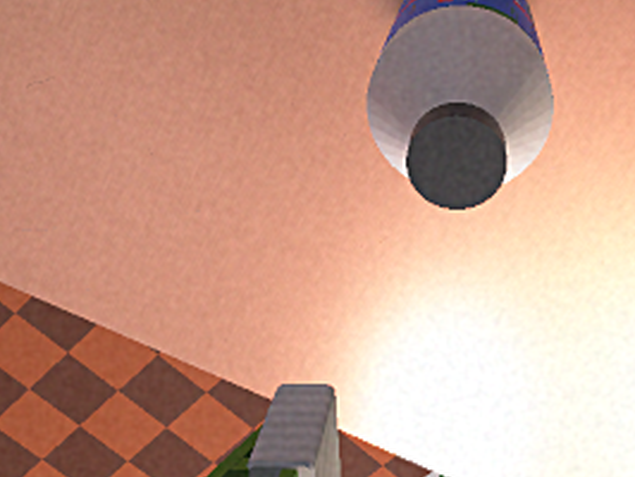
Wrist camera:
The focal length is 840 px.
[INFO] the bottle at (461, 84) observed depth (centimeters): 26
[INFO] the bottle at (461, 84) → the surface at (418, 440) length (centimeters): 30
[INFO] the surface at (63, 8) distance from viewpoint (centimeters): 42
[INFO] Distance (the surface at (89, 320), the surface at (216, 289)) (centimeters): 8
[INFO] deeper of the surface at (469, 387) and the surface at (607, 196): surface at (469, 387)
[INFO] dist the surface at (624, 91) to the surface at (607, 196) (centimeters): 6
